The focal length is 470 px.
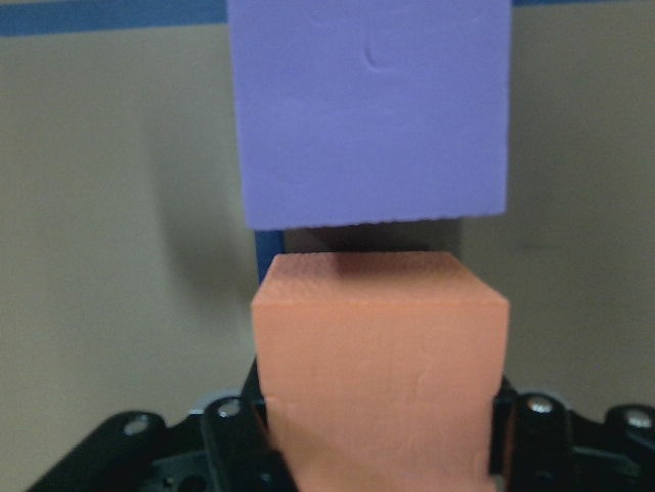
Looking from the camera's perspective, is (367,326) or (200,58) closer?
(367,326)

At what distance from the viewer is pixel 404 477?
117 millimetres

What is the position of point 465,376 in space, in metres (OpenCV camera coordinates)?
(0.031, 0.030, 0.111)

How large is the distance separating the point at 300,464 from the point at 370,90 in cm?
8.9

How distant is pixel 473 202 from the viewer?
0.097 m

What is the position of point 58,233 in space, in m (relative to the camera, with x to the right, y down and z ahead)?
(-0.091, -0.005, 0.158)

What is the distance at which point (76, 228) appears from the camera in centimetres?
15.8

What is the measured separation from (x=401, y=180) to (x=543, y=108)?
0.084m

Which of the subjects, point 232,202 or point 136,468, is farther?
point 232,202

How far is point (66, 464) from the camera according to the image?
0.093m

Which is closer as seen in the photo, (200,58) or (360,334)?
(360,334)

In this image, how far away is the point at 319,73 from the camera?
0.306 feet

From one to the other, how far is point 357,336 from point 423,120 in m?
0.049

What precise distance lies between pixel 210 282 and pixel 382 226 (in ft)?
0.202

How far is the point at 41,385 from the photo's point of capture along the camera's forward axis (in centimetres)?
16.5

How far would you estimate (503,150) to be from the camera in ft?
0.312

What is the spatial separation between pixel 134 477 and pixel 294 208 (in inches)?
2.54

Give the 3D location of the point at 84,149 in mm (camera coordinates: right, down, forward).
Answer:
(-80, -32, 155)

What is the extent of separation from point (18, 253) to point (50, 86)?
0.183ft

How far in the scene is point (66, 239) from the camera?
0.159 metres

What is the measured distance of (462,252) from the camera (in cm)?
16.2
